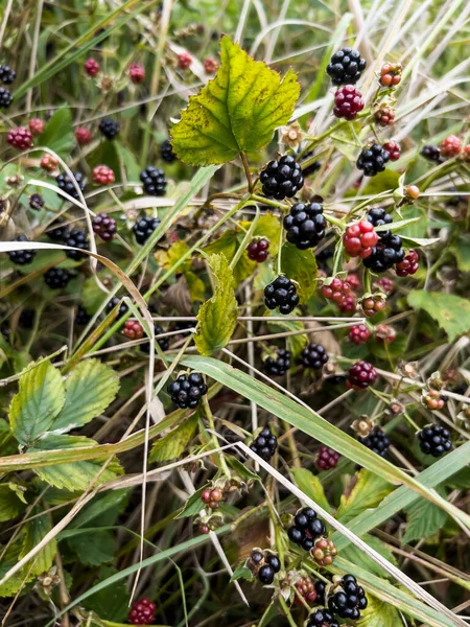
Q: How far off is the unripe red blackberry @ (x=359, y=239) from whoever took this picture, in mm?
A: 288
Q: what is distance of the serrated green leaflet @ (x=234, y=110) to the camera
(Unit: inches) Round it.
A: 12
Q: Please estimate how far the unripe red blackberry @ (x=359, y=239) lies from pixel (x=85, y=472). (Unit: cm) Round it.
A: 13
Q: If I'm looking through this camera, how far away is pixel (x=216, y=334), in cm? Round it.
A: 32
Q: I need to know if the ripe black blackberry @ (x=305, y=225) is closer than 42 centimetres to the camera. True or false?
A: true
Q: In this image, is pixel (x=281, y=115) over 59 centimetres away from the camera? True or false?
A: false
